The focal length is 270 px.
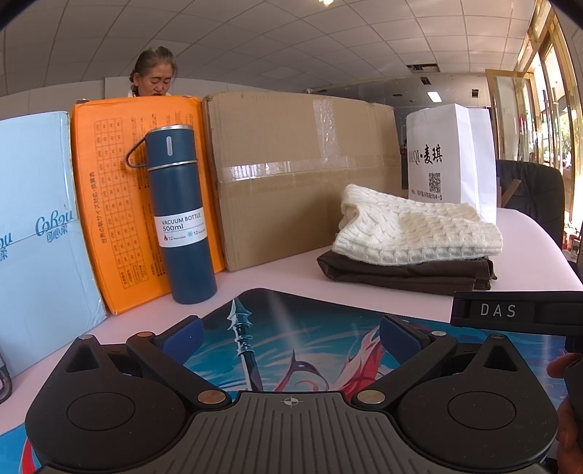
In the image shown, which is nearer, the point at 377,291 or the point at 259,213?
the point at 377,291

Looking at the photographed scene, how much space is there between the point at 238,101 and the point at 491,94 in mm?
4111

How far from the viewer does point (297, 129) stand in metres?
0.417

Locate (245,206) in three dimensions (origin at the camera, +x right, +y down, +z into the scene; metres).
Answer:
(-0.070, -0.068, 0.402)

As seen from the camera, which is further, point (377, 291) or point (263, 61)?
point (263, 61)

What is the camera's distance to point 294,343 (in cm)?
23.8

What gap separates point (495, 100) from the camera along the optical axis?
255.1 cm

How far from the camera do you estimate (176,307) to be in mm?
323

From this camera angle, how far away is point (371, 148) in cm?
50.7

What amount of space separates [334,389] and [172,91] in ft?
15.591

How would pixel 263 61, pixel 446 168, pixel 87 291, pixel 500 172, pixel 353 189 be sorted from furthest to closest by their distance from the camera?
pixel 263 61 → pixel 500 172 → pixel 446 168 → pixel 353 189 → pixel 87 291

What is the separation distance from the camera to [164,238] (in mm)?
304

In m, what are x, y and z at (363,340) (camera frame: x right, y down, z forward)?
(0.064, 0.080, 0.229)

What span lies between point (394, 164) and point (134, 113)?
1.680ft

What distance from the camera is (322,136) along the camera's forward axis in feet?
1.455

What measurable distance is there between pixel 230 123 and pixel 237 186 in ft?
0.320

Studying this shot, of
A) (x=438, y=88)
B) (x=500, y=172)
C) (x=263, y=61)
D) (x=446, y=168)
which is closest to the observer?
(x=446, y=168)

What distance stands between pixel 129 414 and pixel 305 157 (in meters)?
0.437

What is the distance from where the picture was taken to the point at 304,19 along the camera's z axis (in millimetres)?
2282

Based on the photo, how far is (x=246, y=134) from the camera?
37.7cm

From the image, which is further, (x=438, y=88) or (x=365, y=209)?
(x=438, y=88)

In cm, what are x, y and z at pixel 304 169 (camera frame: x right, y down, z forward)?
(2.0, -13.6, 43.7)

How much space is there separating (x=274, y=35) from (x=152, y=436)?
3838mm
